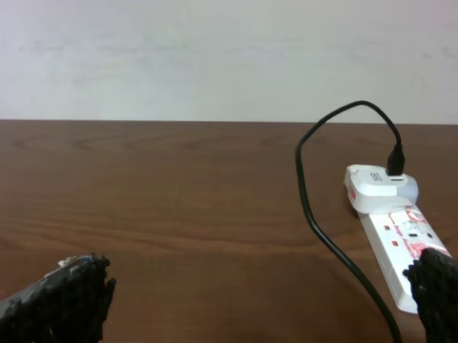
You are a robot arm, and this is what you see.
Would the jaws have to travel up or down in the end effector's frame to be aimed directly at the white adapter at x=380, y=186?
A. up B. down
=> B
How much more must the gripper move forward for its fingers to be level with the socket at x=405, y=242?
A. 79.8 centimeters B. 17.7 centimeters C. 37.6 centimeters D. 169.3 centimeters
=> B
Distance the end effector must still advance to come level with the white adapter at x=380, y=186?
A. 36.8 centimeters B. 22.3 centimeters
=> B
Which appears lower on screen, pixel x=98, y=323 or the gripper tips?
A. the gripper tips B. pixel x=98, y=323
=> B
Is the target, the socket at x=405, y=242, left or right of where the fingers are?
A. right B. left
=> A
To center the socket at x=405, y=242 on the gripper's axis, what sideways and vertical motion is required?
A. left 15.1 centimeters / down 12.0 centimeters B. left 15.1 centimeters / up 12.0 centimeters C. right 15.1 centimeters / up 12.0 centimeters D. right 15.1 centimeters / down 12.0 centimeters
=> D
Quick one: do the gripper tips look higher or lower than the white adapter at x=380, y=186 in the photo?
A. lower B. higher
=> A
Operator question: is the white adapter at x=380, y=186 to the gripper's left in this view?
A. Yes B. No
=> B
